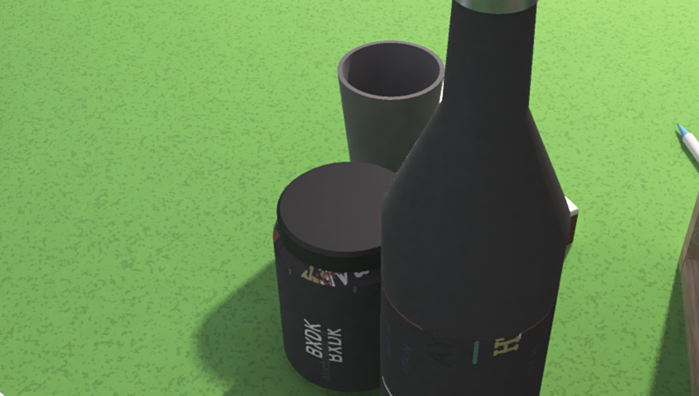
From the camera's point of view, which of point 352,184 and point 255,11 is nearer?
point 352,184

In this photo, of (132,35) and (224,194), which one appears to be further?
(132,35)

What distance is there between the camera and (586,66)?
0.79 m

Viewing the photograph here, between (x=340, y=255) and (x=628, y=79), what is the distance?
0.41 metres

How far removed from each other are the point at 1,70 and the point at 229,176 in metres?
0.26

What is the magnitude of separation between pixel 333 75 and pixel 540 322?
445 mm

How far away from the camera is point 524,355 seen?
15.23 inches

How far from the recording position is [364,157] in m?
0.61

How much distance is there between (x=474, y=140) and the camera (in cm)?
33.3

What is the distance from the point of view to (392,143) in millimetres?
591

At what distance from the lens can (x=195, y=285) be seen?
605mm

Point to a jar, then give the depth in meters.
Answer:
[332, 274], 0.476 meters

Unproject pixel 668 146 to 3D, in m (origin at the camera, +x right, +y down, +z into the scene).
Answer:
(0.242, -0.039, 0.705)

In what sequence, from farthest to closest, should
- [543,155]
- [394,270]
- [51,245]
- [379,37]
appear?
[379,37], [51,245], [394,270], [543,155]

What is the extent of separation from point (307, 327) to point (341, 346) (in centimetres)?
2.1

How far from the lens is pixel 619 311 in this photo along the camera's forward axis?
0.58 metres

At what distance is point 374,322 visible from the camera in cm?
49.5

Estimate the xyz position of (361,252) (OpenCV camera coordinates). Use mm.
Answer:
(6, 27, 466)
